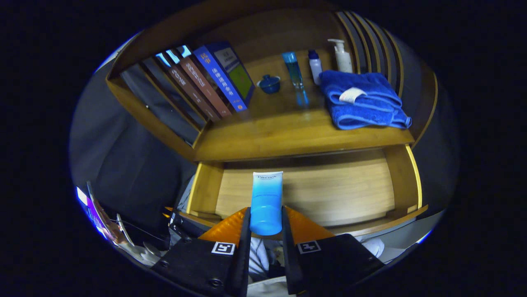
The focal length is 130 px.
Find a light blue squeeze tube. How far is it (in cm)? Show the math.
Pixel: (266, 202)
Edge pixels: (251, 202), (281, 203)
Span in pixels = √((281 - 251)² + (203 - 202)²) = 30 px
Real span ≈ 3.1 cm
Distance = focal length × real span / span in pixels = 130 × 3.1 / 30 = 13.4 cm
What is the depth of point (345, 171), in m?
0.291
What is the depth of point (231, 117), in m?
0.385
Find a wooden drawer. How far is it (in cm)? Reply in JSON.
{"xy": [354, 189], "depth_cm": 26.0}
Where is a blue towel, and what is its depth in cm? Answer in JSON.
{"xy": [332, 86], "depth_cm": 20.4}
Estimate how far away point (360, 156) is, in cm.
29.4
